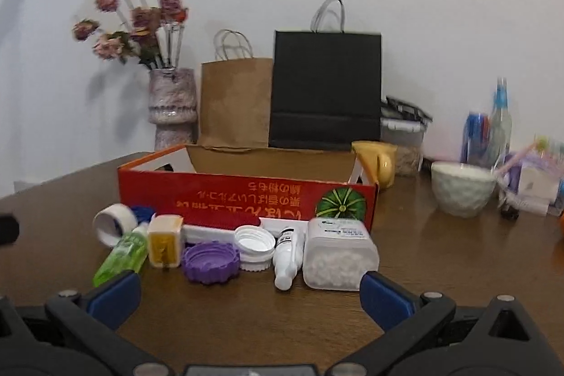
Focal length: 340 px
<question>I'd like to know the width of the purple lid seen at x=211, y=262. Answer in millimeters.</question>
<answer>~52 millimeters</answer>
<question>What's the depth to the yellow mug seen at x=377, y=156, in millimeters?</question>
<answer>~597 millimeters</answer>
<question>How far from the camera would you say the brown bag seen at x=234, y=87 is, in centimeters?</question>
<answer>~83.4 centimeters</answer>
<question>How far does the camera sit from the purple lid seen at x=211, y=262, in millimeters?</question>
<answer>~295 millimeters</answer>
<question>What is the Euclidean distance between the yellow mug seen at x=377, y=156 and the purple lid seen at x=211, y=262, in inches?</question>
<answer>~16.8 inches</answer>
